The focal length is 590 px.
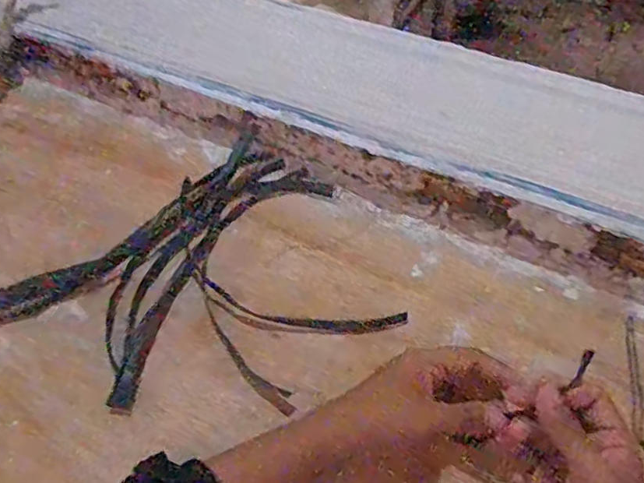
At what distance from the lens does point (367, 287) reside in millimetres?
514

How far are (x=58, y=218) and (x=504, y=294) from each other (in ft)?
1.387

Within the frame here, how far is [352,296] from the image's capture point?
1.672 ft

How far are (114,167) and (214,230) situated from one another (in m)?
0.154

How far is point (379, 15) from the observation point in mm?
1549

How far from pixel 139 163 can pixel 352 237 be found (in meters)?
0.251

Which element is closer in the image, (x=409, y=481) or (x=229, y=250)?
(x=409, y=481)

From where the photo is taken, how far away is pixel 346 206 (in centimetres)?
56.8

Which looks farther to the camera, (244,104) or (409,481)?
(244,104)

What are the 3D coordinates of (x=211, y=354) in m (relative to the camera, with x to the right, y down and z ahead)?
(-0.087, 0.089, 0.466)

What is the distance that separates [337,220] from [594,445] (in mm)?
295

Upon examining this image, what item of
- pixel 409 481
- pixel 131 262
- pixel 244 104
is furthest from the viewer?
pixel 244 104

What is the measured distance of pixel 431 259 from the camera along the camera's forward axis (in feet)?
1.754

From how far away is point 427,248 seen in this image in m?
0.542

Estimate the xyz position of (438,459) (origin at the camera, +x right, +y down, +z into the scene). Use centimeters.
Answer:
(8.0, 14.9, 40.4)

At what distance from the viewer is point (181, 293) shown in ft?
1.647

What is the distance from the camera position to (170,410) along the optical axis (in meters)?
0.437

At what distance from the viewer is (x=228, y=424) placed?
436 mm

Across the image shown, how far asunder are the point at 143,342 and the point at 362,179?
0.253m

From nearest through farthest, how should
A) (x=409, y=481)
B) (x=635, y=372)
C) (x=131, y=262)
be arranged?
(x=409, y=481) → (x=635, y=372) → (x=131, y=262)

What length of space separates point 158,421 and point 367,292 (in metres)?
0.198

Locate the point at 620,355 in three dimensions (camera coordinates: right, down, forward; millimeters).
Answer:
(233, 89, 457)

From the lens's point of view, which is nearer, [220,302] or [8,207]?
[220,302]
